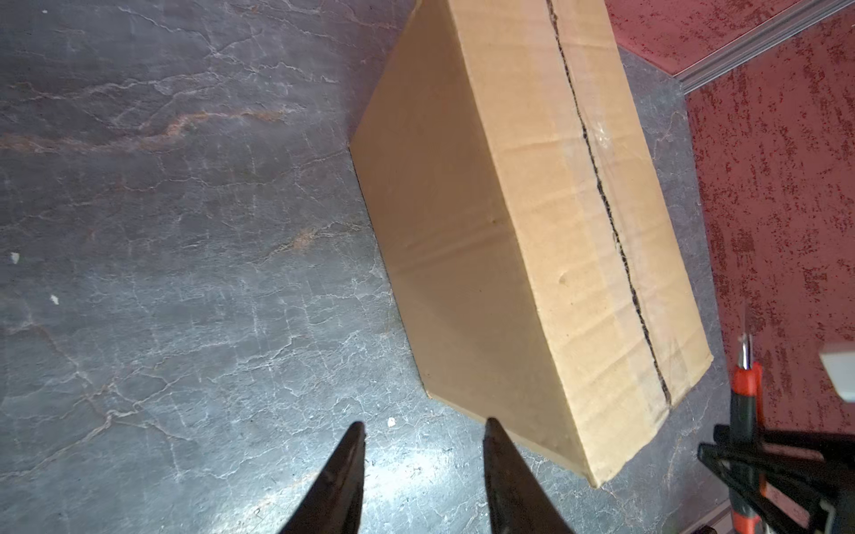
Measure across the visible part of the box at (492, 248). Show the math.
Actual span: about 20.0 cm
Opposite edges: (389, 280), (663, 196)
Apparent span = sqrt((663 - 389)^2 + (280 - 196)^2) = 287 px
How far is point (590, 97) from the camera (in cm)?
16.9
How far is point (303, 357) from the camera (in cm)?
23.5
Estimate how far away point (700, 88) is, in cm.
63.2
